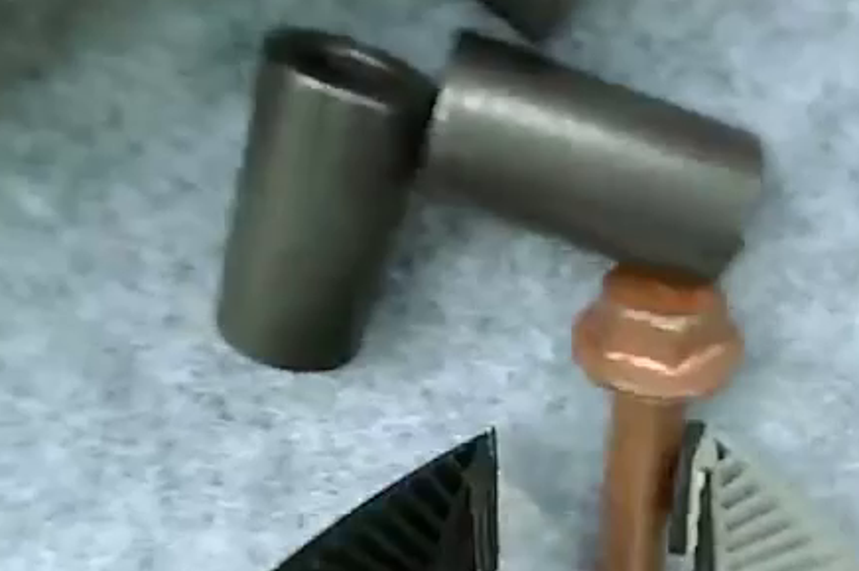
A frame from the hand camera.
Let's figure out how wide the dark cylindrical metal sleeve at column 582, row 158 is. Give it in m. 0.015 metres
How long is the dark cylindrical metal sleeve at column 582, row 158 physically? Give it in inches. 1.2 inches
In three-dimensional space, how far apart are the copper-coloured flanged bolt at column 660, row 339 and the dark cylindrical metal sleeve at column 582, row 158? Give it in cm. 2.3 centimetres
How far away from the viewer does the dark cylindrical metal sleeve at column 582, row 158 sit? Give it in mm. 84 millimetres
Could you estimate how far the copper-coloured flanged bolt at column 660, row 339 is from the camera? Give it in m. 0.096 metres
